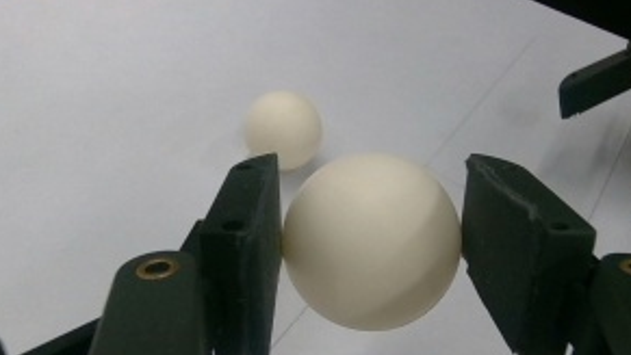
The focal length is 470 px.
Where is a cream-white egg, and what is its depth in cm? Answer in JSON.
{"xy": [371, 241], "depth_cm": 9.5}
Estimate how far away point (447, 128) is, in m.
0.29
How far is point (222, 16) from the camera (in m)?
0.33
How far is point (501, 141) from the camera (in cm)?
29.3
